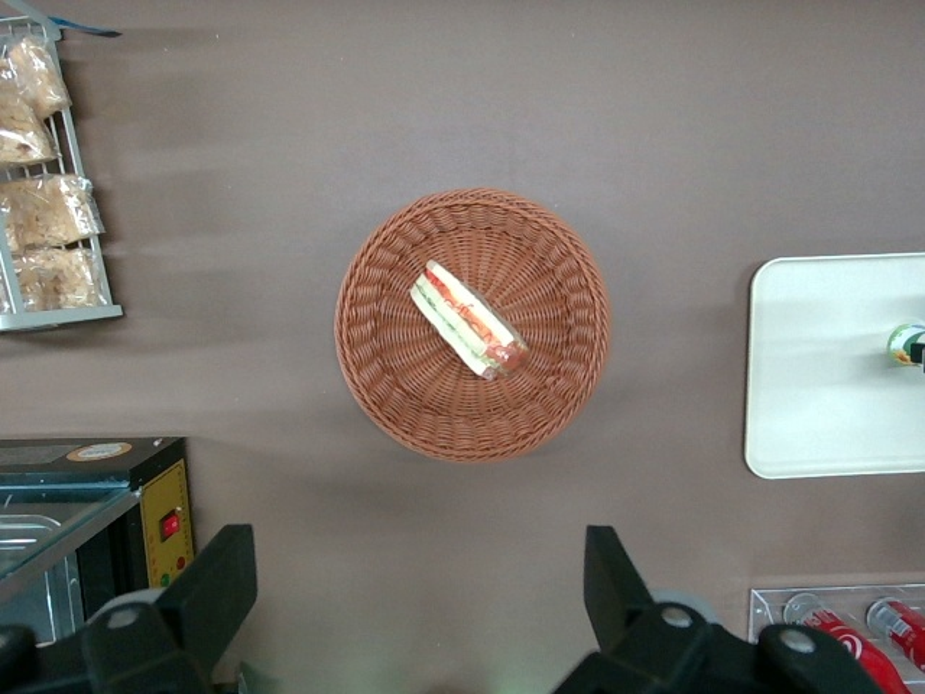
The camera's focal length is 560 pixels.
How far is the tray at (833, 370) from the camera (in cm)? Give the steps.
Actual size ≈ 25.4 cm
Opposite edges: (833, 256), (833, 474)
Size in the image = 474 − 256 = 218 px
Depth = focal length × actual size ÷ size in the image = 560 × 25.4 ÷ 218 = 65.2 cm
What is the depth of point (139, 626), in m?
0.096
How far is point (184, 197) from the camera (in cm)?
59.3
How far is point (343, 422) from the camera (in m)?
0.637
